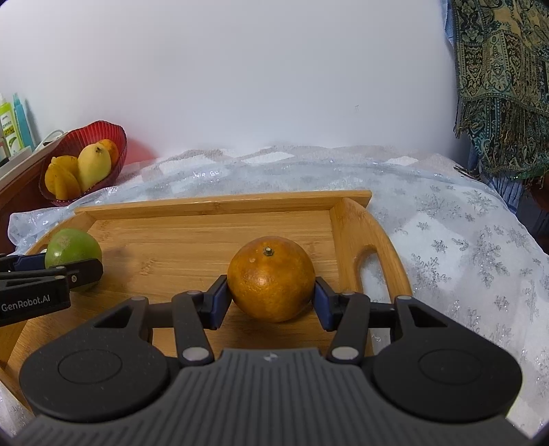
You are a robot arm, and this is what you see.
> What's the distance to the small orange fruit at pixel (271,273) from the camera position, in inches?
5 inches
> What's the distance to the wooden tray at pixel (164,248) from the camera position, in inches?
9 inches
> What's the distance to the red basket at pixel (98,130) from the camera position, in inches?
18 inches
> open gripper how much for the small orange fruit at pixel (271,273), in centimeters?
5 centimeters
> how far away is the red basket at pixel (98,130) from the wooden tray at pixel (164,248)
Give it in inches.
17 inches
